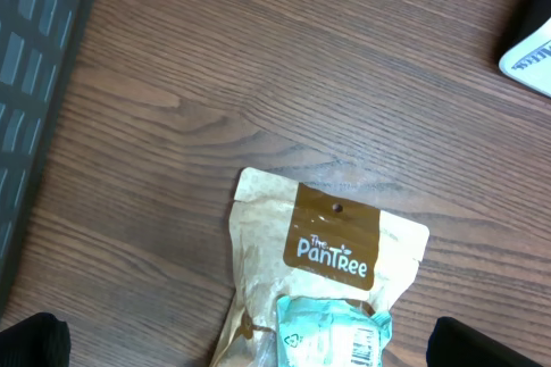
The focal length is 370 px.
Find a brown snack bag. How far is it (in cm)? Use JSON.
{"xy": [322, 248], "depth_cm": 25.8}
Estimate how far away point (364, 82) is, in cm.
28.5
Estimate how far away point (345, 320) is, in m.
0.241
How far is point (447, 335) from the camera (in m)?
0.088
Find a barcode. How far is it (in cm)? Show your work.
Pixel: (361, 353)
Endpoints: (361, 364), (364, 328)
Apparent span = √((364 − 361)² + (364 − 328)²) = 36 px
Real span ≈ 2.3 cm
Depth = focal length × real span ÷ apparent span = 370 × 2.3 ÷ 36 = 23.6 cm
